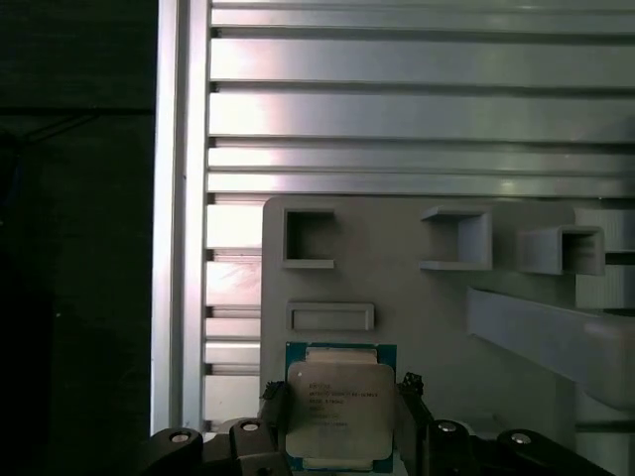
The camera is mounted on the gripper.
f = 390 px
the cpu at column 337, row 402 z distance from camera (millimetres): 154
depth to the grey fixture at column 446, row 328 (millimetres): 268
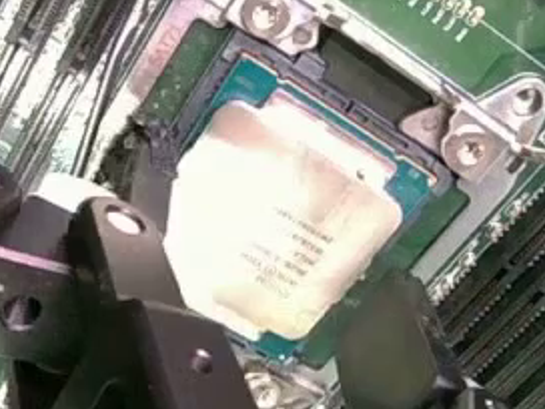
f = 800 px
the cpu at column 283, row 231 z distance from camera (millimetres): 160
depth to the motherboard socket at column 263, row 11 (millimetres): 145
